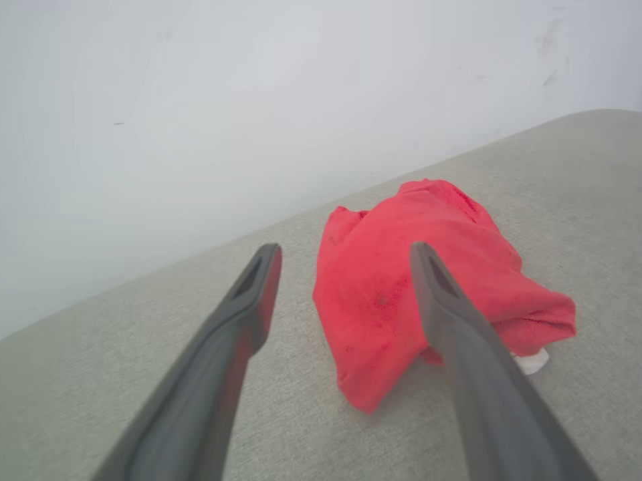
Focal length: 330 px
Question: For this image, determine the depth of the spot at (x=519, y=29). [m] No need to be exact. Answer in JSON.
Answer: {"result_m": 0.60}

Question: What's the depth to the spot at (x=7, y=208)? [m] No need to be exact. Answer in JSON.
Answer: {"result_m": 0.49}

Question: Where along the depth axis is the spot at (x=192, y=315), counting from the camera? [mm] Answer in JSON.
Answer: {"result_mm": 336}

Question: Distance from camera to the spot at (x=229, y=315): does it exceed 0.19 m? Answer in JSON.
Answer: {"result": false}

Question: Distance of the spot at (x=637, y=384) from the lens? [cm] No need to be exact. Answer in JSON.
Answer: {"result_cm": 18}

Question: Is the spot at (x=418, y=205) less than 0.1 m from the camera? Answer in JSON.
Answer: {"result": false}

